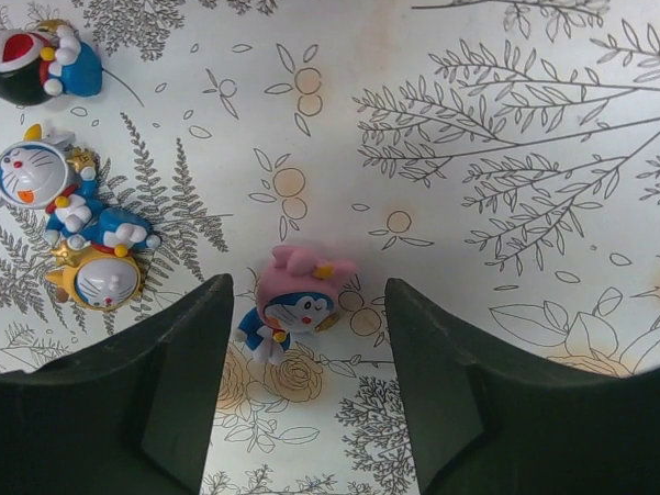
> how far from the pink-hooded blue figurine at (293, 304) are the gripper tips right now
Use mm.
9 millimetres
